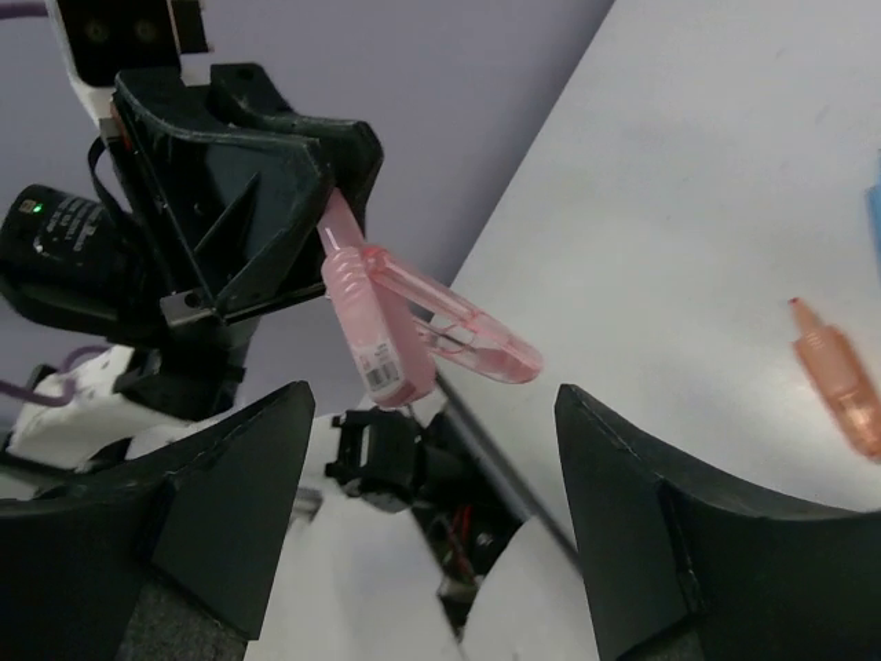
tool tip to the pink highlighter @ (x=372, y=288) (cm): 3
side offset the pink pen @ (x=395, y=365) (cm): left: 1
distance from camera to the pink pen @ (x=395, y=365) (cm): 15
